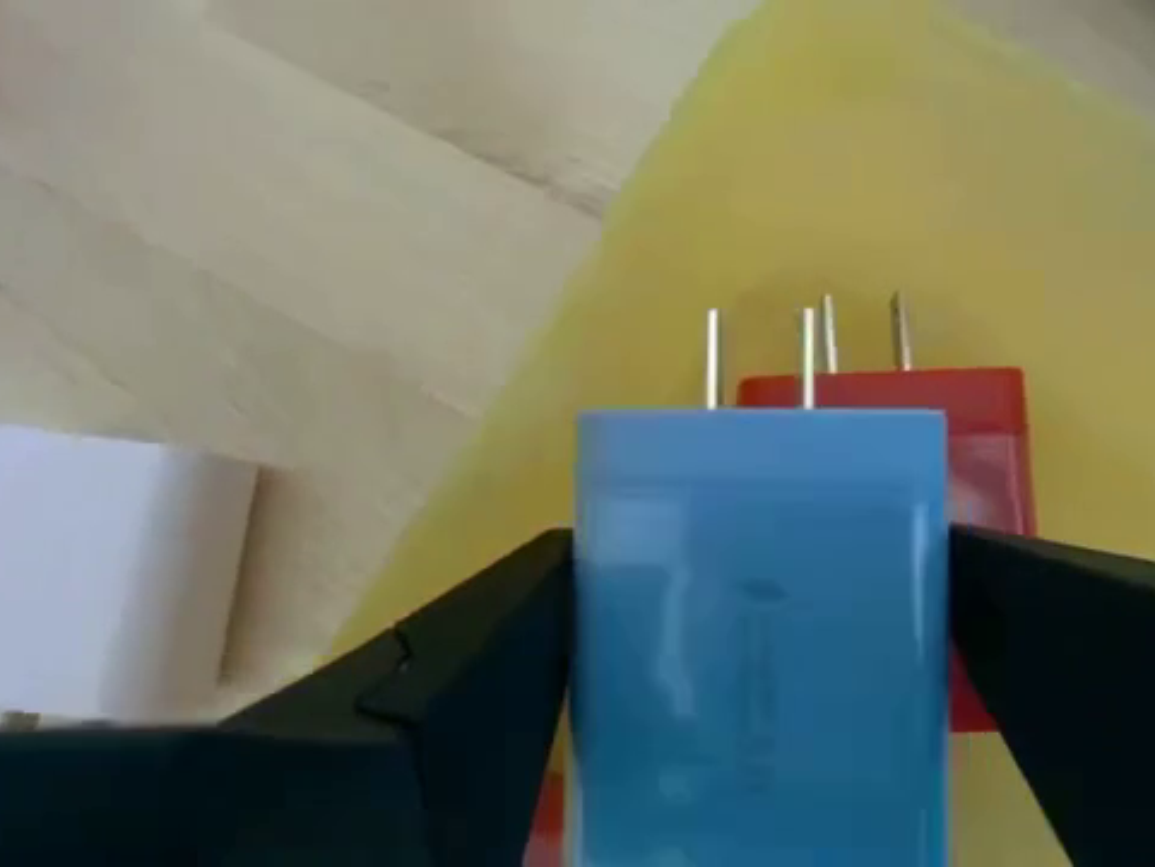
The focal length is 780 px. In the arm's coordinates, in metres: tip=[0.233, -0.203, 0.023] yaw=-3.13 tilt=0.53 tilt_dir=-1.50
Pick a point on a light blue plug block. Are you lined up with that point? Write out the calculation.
Light blue plug block: pixel (756, 600)
Where the gripper would land: (768, 563)
Error right in the picture ≈ -0.003 m
Error up in the picture ≈ -0.004 m
Picture right, in the arm's axes = (cos(yaw), sin(yaw)) = (cos(-3.13), sin(-3.13)) = (-1.000, -0.012)
Picture up, in the arm's axes = (-sin(yaw), cos(yaw)) = (0.012, -1.000)
Move = error right · picture right + error up · picture up = -0.003 · (-1.000, -0.012) + (-0.004) · (0.012, -1.000) = (0.003, 0.004) m
Target = tip + move = (0.233, -0.203) + (0.003, 0.004) = (0.236, -0.199) m
Length of the move = √(0.003² + 0.004²) = 0.005 m
Lined up (within 0.02 m)? 0.005 < 0.02, so yes
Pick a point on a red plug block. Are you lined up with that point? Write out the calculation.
Red plug block: pixel (990, 446)
Where the gripper would land: (768, 563)
Error right in the picture ≈ 0.032 m
Error up in the picture ≈ 0.017 m
Picture right, in the arm's axes = (cos(yaw), sin(yaw)) = (cos(-3.13), sin(-3.13)) = (-1.000, -0.012)
Picture up, in the arm's axes = (-sin(yaw), cos(yaw)) = (0.012, -1.000)
Move = error right · picture right + error up · picture up = 0.032 · (-1.000, -0.012) + 0.017 · (0.012, -1.000) = (-0.032, -0.017) m
Target = tip + move = (0.233, -0.203) + (-0.032, -0.017) = (0.201, -0.220) m
Length of the move = √((-0.032)² + (-0.017)²) = 0.036 m
Lined up (within 0.02 m)? 0.036 ≥ 0.02, so no
